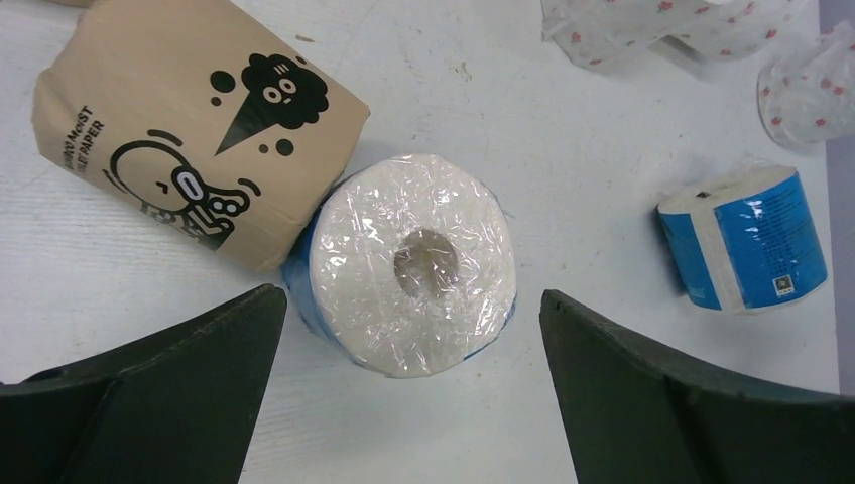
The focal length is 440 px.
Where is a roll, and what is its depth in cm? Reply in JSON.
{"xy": [399, 272], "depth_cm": 20.8}
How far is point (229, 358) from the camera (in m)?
0.11
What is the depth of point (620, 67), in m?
0.43
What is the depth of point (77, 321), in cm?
23.6
